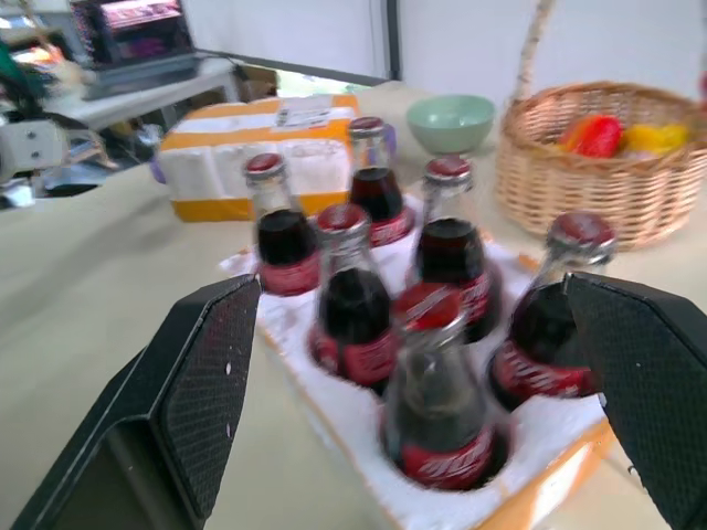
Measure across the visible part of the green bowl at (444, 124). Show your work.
True span ≈ 11.1 cm
Endpoints: (409, 124), (492, 124)
Apparent span = 492 - 409 = 83 px
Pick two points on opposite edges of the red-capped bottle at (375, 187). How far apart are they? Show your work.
True span ≈ 9.7 cm
Endpoints: (353, 119), (392, 241)
Apparent span = sqrt((392 - 353)^2 + (241 - 119)^2) = 128 px
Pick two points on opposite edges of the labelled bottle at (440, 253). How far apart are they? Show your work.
True span ≈ 4.4 cm
Endpoints: (413, 261), (481, 243)
Apparent span = sqrt((481 - 413)^2 + (261 - 243)^2) = 70 px
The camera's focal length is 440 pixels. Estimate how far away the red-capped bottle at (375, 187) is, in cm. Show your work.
Distance = focal length * true span / apparent span = 440 * 9.7 / 128 = 33.3 cm
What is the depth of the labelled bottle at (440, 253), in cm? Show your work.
Distance = focal length * true span / apparent span = 440 * 4.4 / 70 = 27.7 cm
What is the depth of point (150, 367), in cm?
6.3
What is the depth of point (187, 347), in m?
0.07
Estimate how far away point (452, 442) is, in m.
0.19
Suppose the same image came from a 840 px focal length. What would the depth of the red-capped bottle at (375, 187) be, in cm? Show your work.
Distance = focal length * true span / apparent span = 840 * 9.7 / 128 = 63.7 cm
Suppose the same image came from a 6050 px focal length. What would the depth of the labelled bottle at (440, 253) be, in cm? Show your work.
Distance = focal length * true span / apparent span = 6050 * 4.4 / 70 = 380.3 cm
